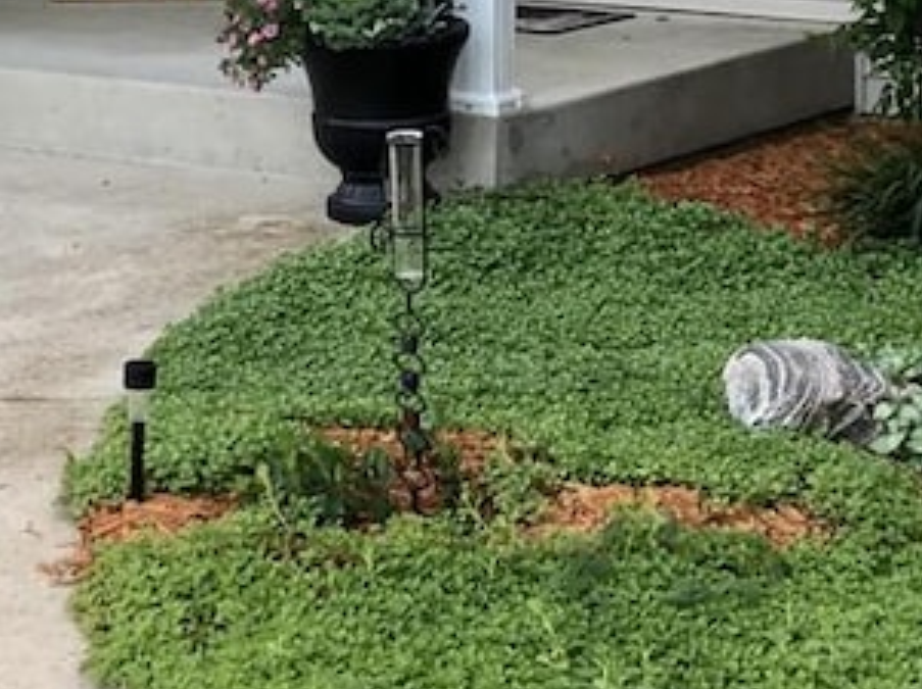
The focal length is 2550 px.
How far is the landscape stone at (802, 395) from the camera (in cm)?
414.1
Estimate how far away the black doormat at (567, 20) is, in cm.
728.1
